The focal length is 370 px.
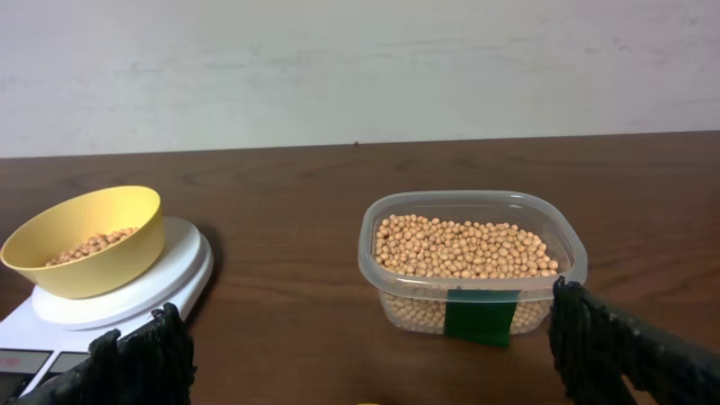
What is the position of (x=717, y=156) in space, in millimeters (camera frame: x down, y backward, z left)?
(-60, -498, -496)

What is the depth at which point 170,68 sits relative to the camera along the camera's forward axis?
1.894 ft

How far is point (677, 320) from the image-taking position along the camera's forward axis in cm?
28.4

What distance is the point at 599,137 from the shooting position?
57.8 cm

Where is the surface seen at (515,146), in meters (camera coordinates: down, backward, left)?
(-0.084, -0.572, -0.250)

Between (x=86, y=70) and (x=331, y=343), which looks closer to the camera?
(x=331, y=343)

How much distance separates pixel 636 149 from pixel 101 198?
69.2 centimetres

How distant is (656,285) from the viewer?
0.315 m

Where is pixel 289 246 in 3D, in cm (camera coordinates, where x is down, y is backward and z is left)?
(5.0, -39.8, 7.3)

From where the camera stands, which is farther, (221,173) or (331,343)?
(221,173)

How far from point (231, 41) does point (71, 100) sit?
0.314 m

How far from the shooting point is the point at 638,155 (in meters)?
0.517

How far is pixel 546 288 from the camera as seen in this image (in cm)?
22.9

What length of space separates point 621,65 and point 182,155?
0.707 metres

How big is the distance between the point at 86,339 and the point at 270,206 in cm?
23.8

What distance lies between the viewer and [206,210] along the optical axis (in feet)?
1.559

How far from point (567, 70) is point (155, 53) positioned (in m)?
0.627

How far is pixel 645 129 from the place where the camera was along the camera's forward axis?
1.869 feet

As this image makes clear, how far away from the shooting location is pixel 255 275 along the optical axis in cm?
36.3

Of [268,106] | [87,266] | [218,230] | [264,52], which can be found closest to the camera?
[87,266]

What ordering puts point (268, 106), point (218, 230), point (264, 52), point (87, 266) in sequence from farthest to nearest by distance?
point (268, 106) > point (264, 52) > point (218, 230) > point (87, 266)

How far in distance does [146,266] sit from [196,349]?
0.086 metres

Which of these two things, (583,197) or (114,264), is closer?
(114,264)
